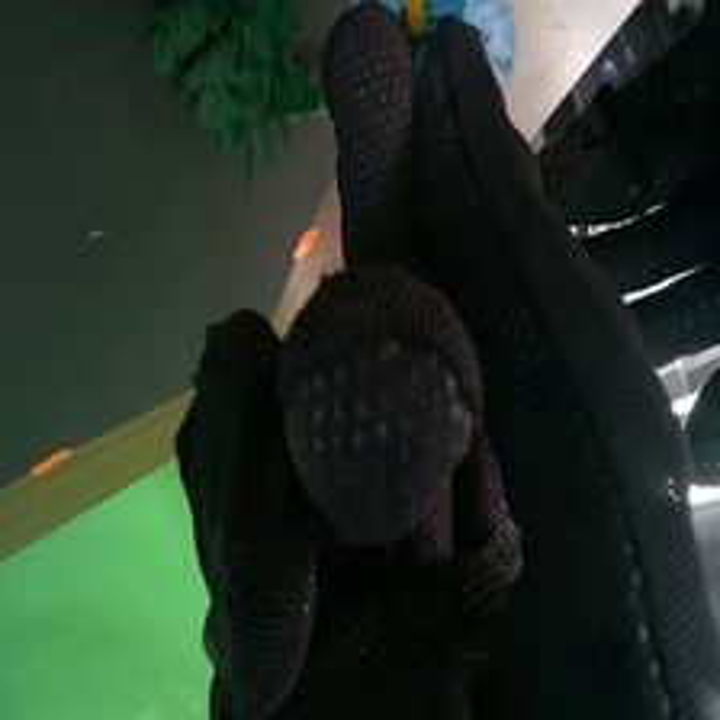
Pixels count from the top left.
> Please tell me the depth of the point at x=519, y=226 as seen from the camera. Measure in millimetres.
65 mm
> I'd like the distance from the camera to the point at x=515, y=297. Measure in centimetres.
6.4 cm
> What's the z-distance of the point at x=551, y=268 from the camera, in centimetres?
6.3 cm
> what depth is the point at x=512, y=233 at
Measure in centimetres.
6.4 cm
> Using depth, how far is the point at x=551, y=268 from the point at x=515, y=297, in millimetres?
6 mm
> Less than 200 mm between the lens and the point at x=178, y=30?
yes
